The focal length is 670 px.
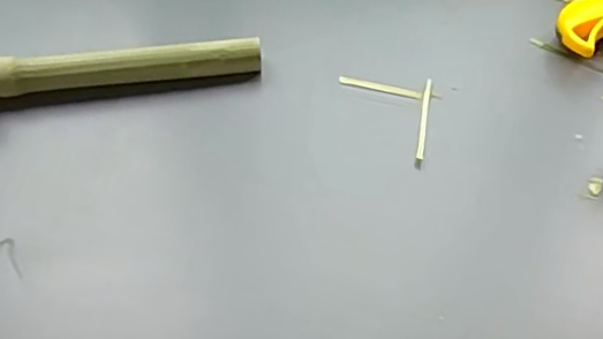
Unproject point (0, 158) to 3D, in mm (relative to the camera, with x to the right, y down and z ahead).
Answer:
(-152, -6, 333)

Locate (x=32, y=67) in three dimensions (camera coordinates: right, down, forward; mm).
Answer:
(-143, -54, 351)

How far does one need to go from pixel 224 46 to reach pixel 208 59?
0.01 metres

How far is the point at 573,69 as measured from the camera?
14.97 inches

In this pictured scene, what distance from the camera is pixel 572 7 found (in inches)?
15.31

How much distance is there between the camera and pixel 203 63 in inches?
14.14

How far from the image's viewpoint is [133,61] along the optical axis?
353 mm

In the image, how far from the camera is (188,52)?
0.35m

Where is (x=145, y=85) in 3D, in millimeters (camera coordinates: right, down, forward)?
(-86, -46, 366)

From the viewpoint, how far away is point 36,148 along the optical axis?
336 mm

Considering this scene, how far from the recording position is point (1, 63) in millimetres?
347

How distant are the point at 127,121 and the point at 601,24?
0.27 m

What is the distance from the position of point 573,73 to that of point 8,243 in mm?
311

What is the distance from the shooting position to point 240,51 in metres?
0.36

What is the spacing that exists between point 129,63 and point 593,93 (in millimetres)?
252

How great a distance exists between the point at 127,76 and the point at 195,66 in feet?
0.12

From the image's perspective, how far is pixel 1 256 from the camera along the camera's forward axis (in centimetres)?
30.4

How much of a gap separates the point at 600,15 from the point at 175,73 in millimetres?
237
